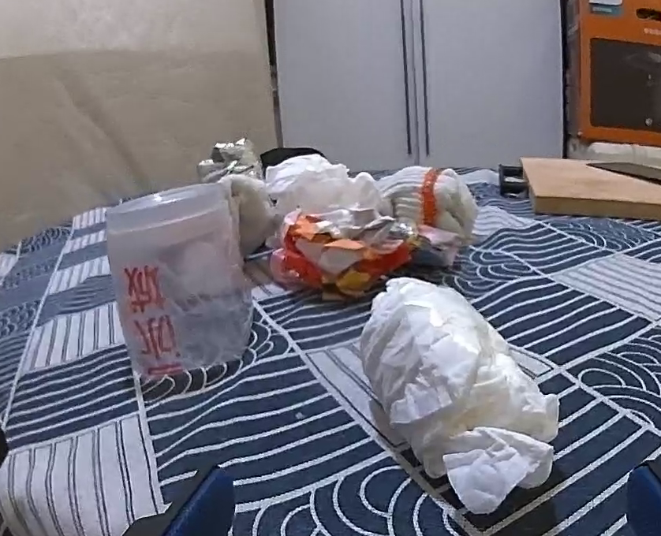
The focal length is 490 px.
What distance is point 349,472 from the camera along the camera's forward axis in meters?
0.138

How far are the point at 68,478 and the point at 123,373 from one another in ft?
0.240

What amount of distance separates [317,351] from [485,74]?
1.532m

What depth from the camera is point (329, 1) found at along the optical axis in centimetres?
153.9

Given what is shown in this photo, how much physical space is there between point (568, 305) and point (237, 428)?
0.558ft

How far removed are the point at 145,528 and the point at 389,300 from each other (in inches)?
4.03

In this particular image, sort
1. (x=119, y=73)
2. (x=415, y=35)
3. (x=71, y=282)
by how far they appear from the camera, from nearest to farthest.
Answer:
(x=71, y=282) < (x=119, y=73) < (x=415, y=35)

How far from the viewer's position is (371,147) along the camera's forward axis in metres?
1.676

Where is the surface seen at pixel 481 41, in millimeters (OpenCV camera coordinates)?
(465, -775, 1447)

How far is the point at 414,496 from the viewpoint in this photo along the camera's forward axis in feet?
0.409

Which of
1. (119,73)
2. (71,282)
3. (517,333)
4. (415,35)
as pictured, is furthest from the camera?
(415,35)

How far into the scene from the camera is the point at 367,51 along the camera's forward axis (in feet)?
5.136

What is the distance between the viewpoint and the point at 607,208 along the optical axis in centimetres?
36.6

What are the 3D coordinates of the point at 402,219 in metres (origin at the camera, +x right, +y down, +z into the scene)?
(0.048, -0.033, 0.326)

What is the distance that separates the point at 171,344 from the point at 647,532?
19.0 centimetres

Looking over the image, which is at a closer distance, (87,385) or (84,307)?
(87,385)

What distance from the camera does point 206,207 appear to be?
0.681 ft

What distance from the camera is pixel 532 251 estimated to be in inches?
11.90

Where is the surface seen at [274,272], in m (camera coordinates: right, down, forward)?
(-0.035, 0.002, 0.297)

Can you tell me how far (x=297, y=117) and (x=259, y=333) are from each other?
157.8 cm

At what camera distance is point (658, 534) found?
7.3 cm
